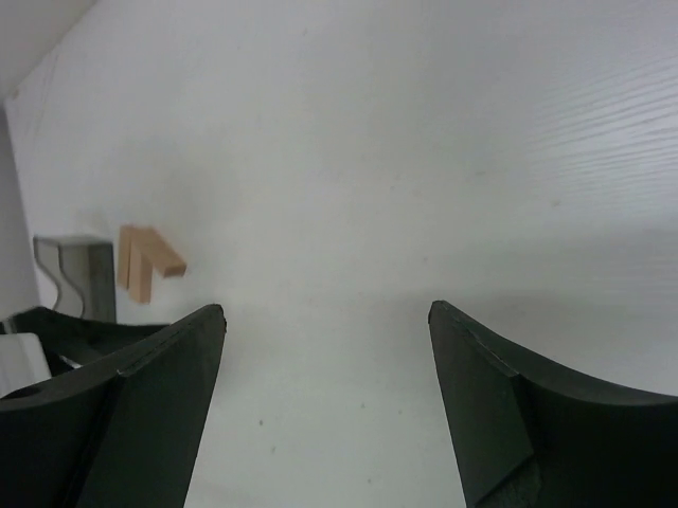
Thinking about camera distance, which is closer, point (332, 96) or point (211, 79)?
point (332, 96)

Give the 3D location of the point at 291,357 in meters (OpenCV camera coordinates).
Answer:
(-0.043, 0.088, 0.368)

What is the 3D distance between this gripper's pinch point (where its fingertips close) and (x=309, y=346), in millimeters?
213

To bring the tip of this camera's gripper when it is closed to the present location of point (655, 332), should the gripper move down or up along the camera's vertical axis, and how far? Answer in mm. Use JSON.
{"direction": "down", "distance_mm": 19}

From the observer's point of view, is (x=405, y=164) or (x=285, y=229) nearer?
(x=405, y=164)

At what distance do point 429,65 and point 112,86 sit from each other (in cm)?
40.8

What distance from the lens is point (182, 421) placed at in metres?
0.110

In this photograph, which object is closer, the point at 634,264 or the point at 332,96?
the point at 634,264

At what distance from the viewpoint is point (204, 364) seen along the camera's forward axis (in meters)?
0.129

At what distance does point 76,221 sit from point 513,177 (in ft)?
1.960

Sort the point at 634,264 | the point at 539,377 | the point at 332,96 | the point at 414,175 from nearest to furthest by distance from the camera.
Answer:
the point at 539,377, the point at 634,264, the point at 414,175, the point at 332,96

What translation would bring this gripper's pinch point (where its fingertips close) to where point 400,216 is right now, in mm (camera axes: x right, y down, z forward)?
(46, -47, 138)

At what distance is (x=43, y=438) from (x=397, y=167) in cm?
25.4

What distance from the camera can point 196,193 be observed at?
1.380 ft

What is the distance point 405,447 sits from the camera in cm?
30.8

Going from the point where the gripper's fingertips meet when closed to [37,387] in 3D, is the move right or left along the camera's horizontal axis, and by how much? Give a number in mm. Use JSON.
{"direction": "left", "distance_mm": 52}

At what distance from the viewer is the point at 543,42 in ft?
0.732

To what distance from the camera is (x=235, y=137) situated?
1.233 ft

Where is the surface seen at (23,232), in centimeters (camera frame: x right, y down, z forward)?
(-60.4, -4.7, 78.7)

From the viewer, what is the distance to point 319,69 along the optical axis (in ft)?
1.025

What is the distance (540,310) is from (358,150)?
0.160 m

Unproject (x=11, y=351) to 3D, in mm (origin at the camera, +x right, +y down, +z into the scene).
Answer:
(-170, 49, 213)

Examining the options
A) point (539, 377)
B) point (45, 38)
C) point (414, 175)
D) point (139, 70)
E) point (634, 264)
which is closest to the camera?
point (539, 377)

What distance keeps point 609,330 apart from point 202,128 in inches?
14.52

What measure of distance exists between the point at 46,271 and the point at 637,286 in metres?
0.635

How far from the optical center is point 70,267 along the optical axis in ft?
1.631

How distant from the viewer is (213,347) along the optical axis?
0.138 m
